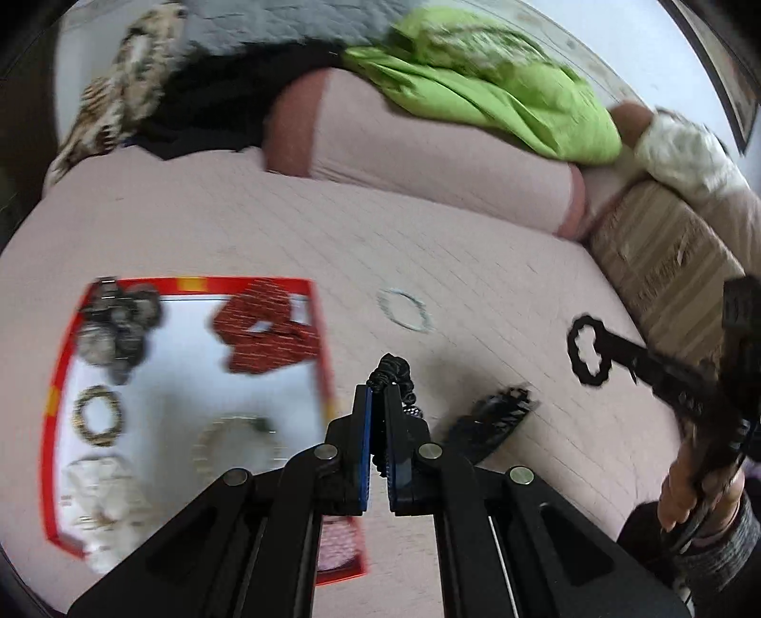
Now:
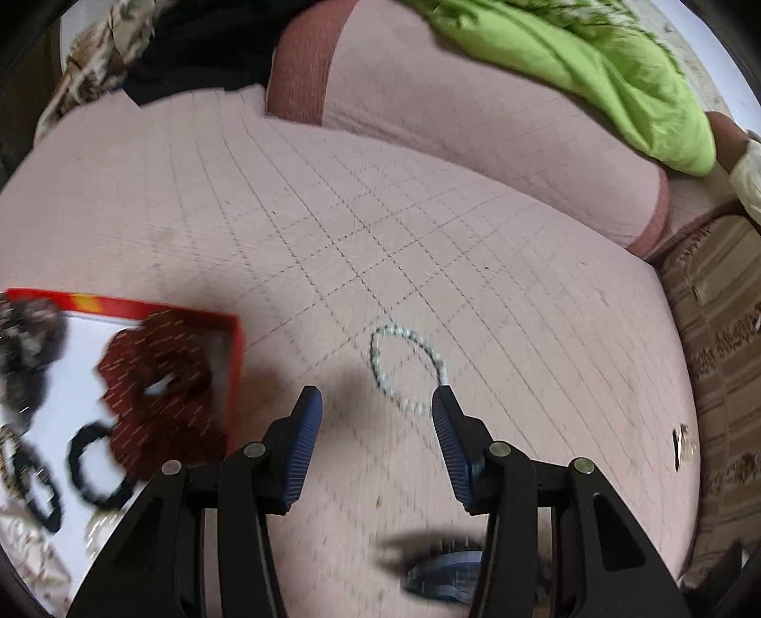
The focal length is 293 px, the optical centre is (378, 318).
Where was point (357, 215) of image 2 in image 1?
[355, 233]
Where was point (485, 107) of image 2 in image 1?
[426, 151]
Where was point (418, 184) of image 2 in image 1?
[388, 212]
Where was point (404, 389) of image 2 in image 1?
[408, 320]
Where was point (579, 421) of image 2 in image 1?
[529, 342]
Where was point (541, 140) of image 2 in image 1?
[470, 168]
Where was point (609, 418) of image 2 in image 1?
[554, 341]
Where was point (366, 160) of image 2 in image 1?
[351, 200]
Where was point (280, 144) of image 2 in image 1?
[289, 191]
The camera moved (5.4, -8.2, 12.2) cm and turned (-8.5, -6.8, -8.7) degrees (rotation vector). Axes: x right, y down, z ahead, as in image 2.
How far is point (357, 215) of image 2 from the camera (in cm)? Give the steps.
In image 1: (355, 233)
Lens distortion: small
Without the rotation = (355, 233) rotated by (8.5, 6.8, 8.7) degrees = (407, 183)
Shift in x = 407 - 357 = 50 px
Pixels from centre = 407 - 378 = 29 px
Depth = (focal length * move right - pixels from centre * move ahead) / shift = (293 * 5.4 - 29 * 12.2) / 50 = (1582.2 - 353.8) / 50 = 1228.4 / 50 = 24.6 cm
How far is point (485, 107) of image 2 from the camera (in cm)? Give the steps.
In image 1: (426, 151)
Lens distortion: too large to triangulate
Depth by eye: about 29.6 cm
